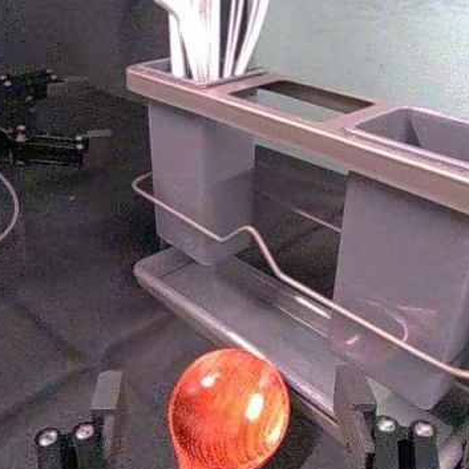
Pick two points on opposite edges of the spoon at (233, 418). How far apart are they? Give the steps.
True span ~ 6.1 cm
Edge pixels: (171, 428), (289, 410)
Span in pixels = sqrt((289 - 171)**2 + (428 - 410)**2) = 119 px
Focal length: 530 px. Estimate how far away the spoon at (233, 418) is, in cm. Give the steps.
Depth = focal length * true span / span in pixels = 530 * 6.1 / 119 = 27.2 cm
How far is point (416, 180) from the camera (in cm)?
19.3
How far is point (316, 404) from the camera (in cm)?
27.6
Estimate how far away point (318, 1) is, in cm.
82.7
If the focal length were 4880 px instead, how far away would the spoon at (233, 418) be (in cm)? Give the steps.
Depth = focal length * true span / span in pixels = 4880 * 6.1 / 119 = 250.2 cm
